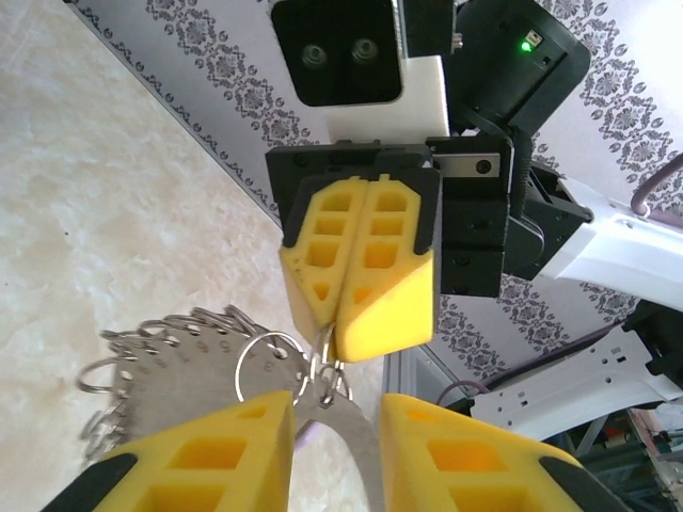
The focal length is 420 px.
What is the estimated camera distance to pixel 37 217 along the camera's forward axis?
0.356m

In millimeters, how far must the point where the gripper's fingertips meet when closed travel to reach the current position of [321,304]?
37

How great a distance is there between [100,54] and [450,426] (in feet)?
2.053

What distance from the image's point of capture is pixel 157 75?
647mm

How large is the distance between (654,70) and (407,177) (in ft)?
1.960

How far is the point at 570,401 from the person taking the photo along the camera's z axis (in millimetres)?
422

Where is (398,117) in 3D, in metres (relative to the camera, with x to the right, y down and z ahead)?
(0.027, -0.059, 0.174)

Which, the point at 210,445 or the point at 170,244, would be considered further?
the point at 170,244

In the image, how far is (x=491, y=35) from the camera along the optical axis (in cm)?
21.0

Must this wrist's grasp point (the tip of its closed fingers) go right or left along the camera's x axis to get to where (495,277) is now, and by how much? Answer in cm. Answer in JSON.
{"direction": "right", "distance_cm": 6.9}

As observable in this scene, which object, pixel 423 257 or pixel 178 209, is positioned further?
pixel 178 209

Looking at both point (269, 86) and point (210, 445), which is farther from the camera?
point (269, 86)

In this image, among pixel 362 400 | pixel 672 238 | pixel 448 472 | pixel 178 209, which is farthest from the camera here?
pixel 362 400

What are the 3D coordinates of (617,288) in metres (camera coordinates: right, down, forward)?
(0.207, 0.021, 0.304)

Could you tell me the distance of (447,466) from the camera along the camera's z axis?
0.073 metres

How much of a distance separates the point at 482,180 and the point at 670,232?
207 mm

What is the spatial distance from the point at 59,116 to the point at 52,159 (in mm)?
62

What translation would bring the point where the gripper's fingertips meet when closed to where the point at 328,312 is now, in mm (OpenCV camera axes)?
(-3, -19, 29)

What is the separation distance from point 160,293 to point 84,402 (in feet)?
0.420

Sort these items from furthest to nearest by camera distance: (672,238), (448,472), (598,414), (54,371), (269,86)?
(269,86) → (598,414) → (54,371) → (672,238) → (448,472)

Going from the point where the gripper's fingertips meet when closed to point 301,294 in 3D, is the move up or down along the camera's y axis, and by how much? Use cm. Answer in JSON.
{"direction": "up", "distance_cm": 2.3}

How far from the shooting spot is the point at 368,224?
0.458 feet

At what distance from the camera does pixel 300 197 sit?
0.156m

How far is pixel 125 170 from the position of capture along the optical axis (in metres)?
0.461

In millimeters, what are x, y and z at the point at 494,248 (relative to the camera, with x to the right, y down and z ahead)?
(69, -5, 180)

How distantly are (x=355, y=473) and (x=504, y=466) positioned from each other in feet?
1.613

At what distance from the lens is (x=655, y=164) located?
0.606m
